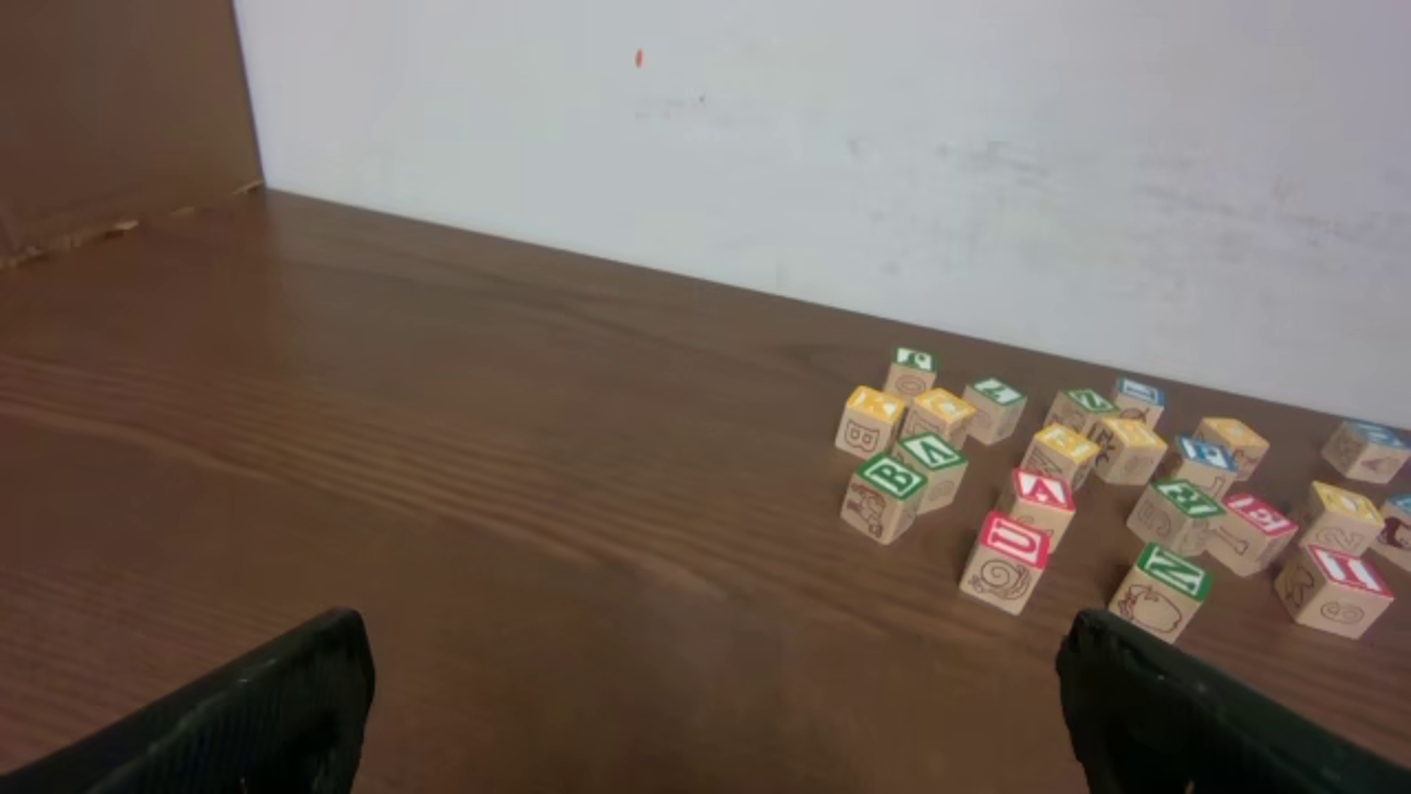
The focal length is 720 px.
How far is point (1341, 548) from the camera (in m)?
0.407
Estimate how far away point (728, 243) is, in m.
0.613
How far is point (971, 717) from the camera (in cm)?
28.6
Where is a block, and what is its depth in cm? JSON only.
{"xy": [1330, 585], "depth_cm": 34.6}
